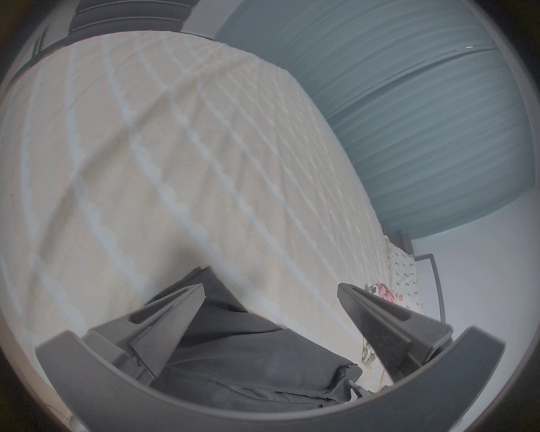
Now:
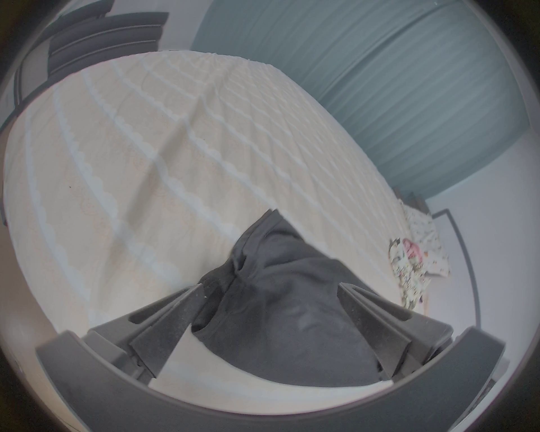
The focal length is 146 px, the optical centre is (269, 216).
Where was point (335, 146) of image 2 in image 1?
[331, 173]
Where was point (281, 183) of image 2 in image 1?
[237, 221]
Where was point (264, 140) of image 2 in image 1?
[236, 157]
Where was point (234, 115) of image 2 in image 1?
[207, 118]
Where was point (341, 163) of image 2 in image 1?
[332, 194]
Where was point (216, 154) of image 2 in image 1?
[157, 173]
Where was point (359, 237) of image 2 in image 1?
[327, 288]
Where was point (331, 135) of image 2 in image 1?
[329, 159]
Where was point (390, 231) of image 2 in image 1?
[368, 274]
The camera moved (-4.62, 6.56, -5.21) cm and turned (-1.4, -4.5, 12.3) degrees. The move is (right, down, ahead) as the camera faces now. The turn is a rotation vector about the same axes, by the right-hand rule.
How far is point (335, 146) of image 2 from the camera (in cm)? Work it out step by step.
Same point in image 1: (331, 173)
Lens distortion: too large to triangulate
Estimated depth ≈ 53.8 cm
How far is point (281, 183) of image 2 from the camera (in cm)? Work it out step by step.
Same point in image 1: (237, 221)
Lens distortion: small
Corrected for the turn = (237, 221) rotated by (1.4, 4.5, -12.3) degrees = (250, 223)
Parallax in y = 223 − 183 = 40 px
Pixels from centre = 223 − 216 = 7 px
Depth = (focal length × move down − pixels from centre × move ahead) / parallax = (146 × 6.56 − 7 × (-5.21)) / 40 = (957.76 − (-36.47)) / 40 = 994.23 / 40 = 24.9 cm
